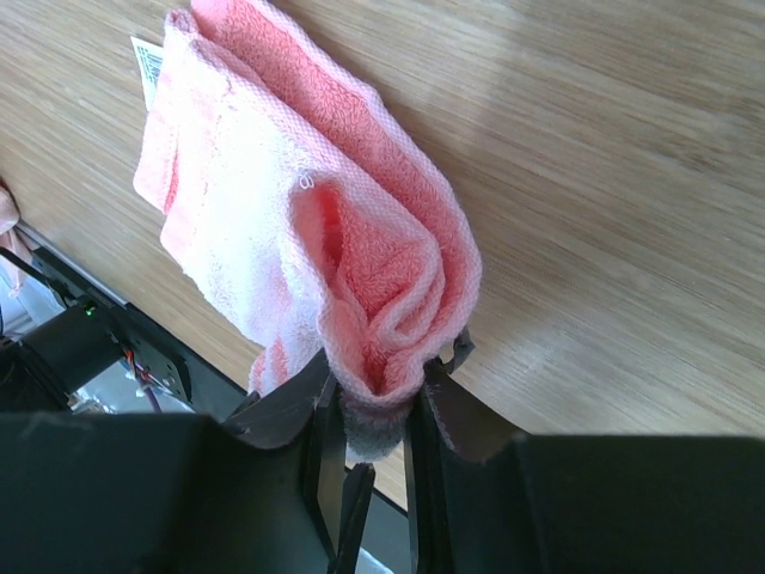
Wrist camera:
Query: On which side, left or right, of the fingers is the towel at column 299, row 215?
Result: left
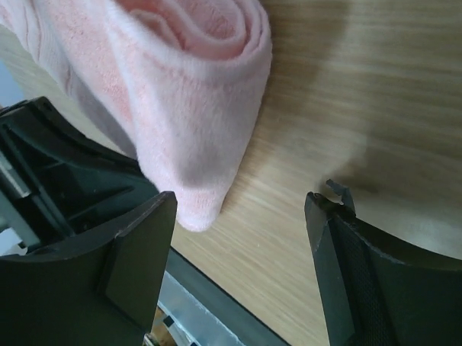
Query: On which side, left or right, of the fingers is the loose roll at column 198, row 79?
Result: left
